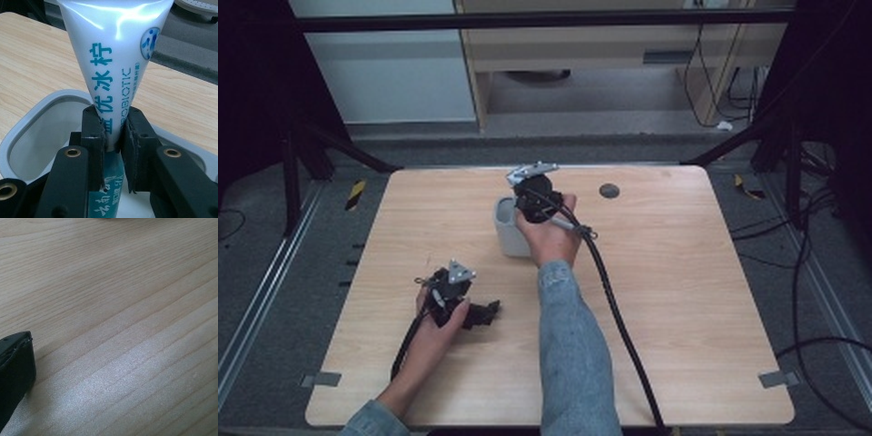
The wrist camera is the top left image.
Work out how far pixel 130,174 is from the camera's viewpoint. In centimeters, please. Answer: Roughly 8.4cm.
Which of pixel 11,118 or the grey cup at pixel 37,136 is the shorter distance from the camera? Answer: The grey cup at pixel 37,136, I think.
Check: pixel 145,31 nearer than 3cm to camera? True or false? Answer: false
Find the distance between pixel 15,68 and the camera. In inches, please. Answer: It's about 12.2in away.
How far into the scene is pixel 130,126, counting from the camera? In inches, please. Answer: Looks like 3.4in.
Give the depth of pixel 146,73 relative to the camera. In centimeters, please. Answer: Approximately 32.5cm.
